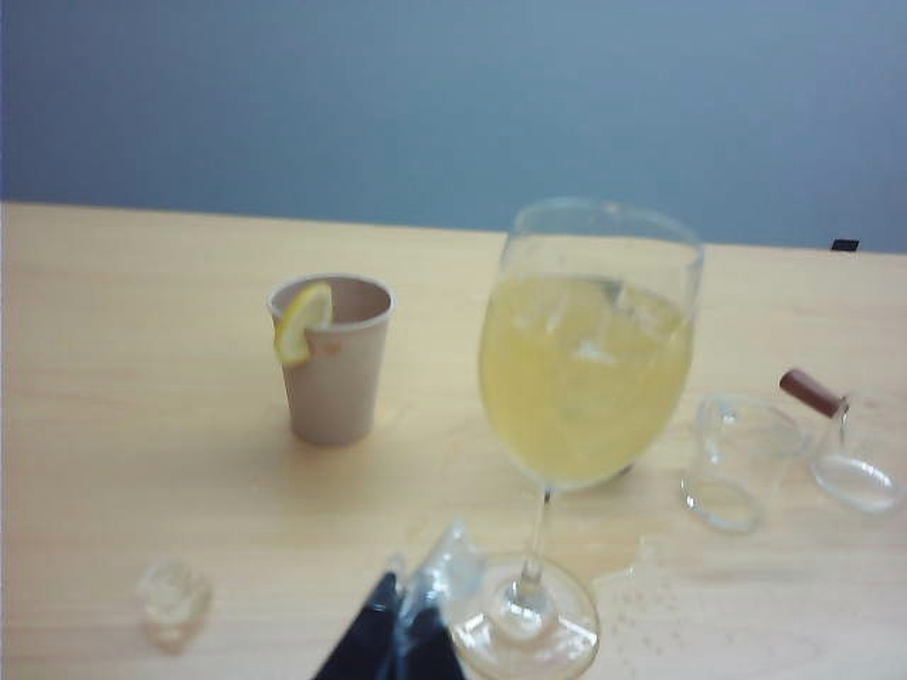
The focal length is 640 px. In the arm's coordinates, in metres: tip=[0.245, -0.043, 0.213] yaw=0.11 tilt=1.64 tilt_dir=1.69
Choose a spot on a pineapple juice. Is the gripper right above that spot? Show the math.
Pineapple juice: at (573, 384)
Where the gripper would land: below the picture
Offset right in the picture ≈ 0.045 m
Offset up in the picture ≈ 0.118 m
Picture right, in the arm's axes = (cos(yaw), sin(yaw)) = (cos(0.11), sin(0.11)) = (0.994, 0.110)
Picture up, in the arm's axes = (-sin(yaw), cos(yaw)) = (-0.110, 0.994)
Move = offset right × picture right + offset up × picture up = 0.045 × (0.994, 0.110) + 0.118 × (-0.110, 0.994) = (0.032, 0.122) m
Goal = tip + move = (0.245, -0.043) + (0.032, 0.122) = (0.277, 0.079) m
Distance to move = √(0.032² + 0.122²) = 0.126 m
Lined up (within 0.02 m)? 0.126 ≥ 0.02, so no
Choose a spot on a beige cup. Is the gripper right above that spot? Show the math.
Beige cup: at (336, 361)
Where the gripper would land: below the picture
Offset right in the picture ≈ -0.064 m
Offset up in the picture ≈ 0.263 m
Picture right, in the arm's axes = (cos(yaw), sin(yaw)) = (cos(0.11), sin(0.11)) = (0.994, 0.110)
Picture up, in the arm's axes = (-sin(yaw), cos(yaw)) = (-0.110, 0.994)
Move = offset right × picture right + offset up × picture up = -0.064 × (0.994, 0.110) + 0.263 × (-0.110, 0.994) = (-0.093, 0.254) m
Goal = tip + move = (0.245, -0.043) + (-0.093, 0.254) = (0.152, 0.211) m
Distance to move = √((-0.093)² + 0.254²) = 0.270 m
Lined up (within 0.02 m)? 0.270 ≥ 0.02, so no
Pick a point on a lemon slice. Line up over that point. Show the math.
Lemon slice: at (301, 320)
Where the gripper would land: below the picture
Offset right in the picture ≈ -0.079 m
Offset up in the picture ≈ 0.250 m
Picture right, in the arm's axes = (cos(yaw), sin(yaw)) = (cos(0.11), sin(0.11)) = (0.994, 0.110)
Picture up, in the arm's axes = (-sin(yaw), cos(yaw)) = (-0.110, 0.994)
Move = offset right × picture right + offset up × picture up = -0.079 × (0.994, 0.110) + 0.250 × (-0.110, 0.994) = (-0.106, 0.240) m
Goal = tip + move = (0.245, -0.043) + (-0.106, 0.240) = (0.139, 0.197) m
Distance to move = √((-0.106)² + 0.240²) = 0.262 m
Already lined up (within 0.02 m)? 0.262 ≥ 0.02, so no
